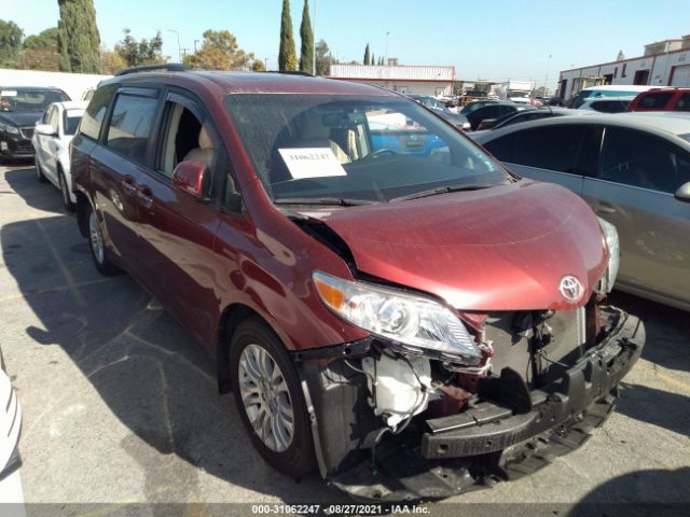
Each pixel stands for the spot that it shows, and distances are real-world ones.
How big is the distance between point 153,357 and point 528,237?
8.87ft

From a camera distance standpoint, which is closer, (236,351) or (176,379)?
(236,351)

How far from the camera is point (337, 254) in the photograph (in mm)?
2064

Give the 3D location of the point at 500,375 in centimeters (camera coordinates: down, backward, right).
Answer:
(48, -206, 64)

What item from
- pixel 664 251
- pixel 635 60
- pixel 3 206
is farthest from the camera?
pixel 635 60

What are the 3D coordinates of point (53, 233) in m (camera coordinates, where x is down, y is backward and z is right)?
(-0.34, -6.70, -3.87)

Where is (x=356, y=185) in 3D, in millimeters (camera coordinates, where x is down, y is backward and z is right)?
(-392, -2713, 61)

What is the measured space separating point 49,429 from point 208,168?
1748 millimetres

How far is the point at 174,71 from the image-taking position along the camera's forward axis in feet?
12.7

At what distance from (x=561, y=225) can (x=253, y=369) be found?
166 centimetres

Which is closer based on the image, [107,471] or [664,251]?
[107,471]

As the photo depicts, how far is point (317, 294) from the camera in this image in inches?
79.1

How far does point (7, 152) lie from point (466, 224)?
1285cm

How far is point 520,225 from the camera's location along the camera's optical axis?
2371mm

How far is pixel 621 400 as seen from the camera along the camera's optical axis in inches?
125

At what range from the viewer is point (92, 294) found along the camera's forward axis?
15.4 ft

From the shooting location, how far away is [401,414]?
196cm

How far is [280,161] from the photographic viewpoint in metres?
2.67

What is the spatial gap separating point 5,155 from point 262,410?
12.4m

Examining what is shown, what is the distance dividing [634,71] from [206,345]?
152 ft

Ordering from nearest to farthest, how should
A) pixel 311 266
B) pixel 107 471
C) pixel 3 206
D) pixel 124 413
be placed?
pixel 311 266 → pixel 107 471 → pixel 124 413 → pixel 3 206

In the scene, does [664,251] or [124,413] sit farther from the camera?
[664,251]

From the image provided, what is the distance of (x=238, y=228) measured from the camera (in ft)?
8.13
